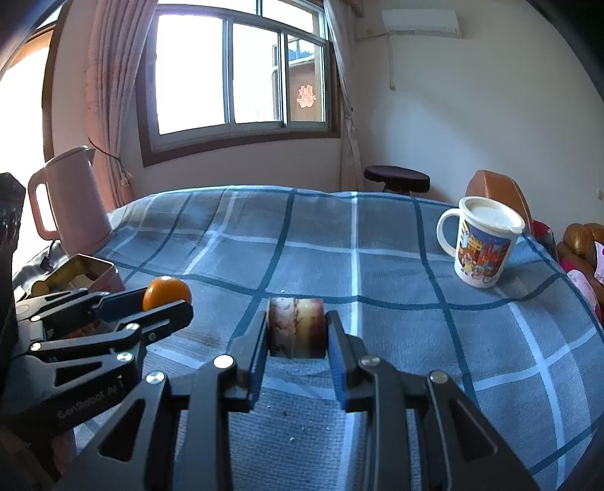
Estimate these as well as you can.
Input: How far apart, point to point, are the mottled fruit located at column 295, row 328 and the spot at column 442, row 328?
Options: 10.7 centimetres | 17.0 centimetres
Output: 17.0 centimetres
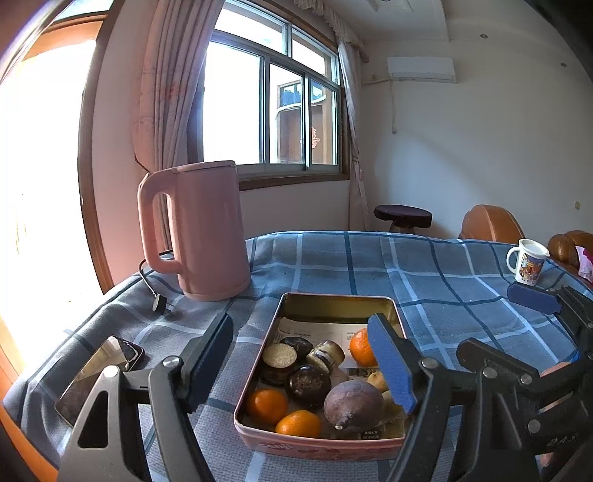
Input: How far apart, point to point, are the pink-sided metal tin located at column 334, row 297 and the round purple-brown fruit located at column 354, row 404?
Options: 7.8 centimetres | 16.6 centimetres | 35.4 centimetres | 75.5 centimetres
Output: 16.6 centimetres
